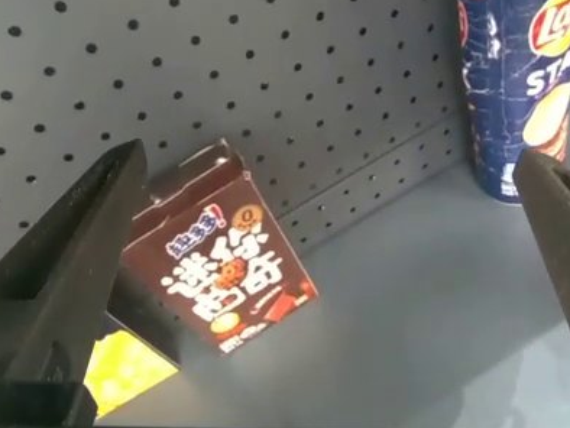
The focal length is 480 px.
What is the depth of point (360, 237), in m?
0.41
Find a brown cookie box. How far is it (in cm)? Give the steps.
Pixel: (210, 255)
Opposite edges: (151, 289), (272, 216)
Size in pixels = sqrt((272 - 151)^2 + (289 - 216)^2) = 141 px
True size: about 9.0 cm
Distance = focal length * true size / size in pixels = 480 * 9.0 / 141 = 30.6 cm
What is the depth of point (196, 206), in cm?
27.9
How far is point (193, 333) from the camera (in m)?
0.40
